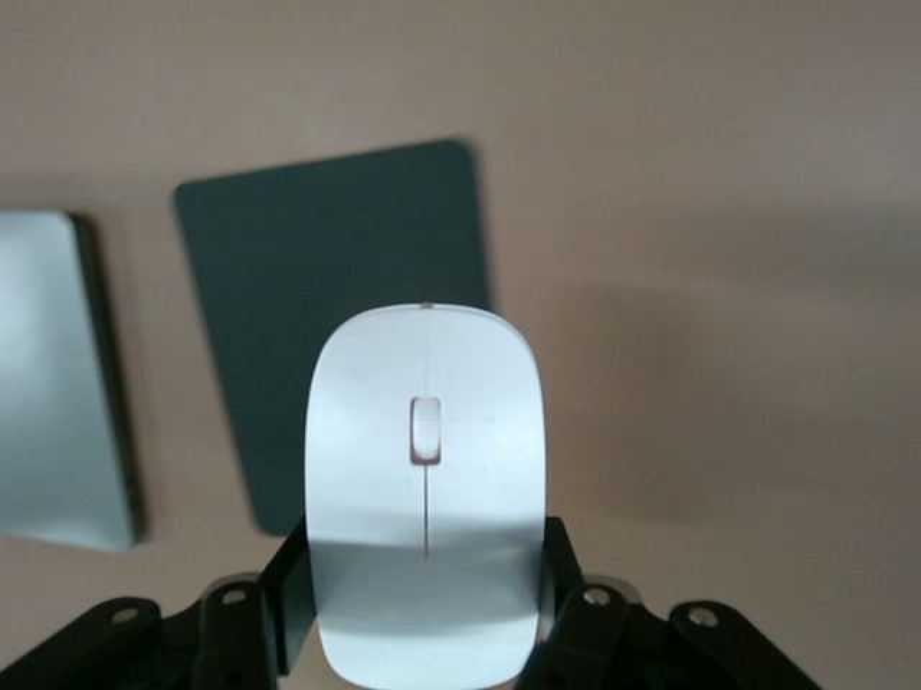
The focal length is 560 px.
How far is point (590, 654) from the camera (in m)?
0.089
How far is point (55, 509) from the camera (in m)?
0.355
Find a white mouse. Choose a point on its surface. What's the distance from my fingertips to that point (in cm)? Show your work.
Where the fingertips would meet: pixel (430, 561), depth ≈ 16.4 cm
White mouse: pixel (423, 467), depth ≈ 12.7 cm
Ahead = object depth − fingertip depth = 12.7 − 16.4 = -3.7 cm
Right of the fingertips ≈ 0.1 cm
Down from the fingertips ≈ -3.6 cm
Total distance = √(ahead² + right² + down²) = √((-3.7)² + 0.1² + (-3.6)²) = 5.2 cm
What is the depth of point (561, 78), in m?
0.236
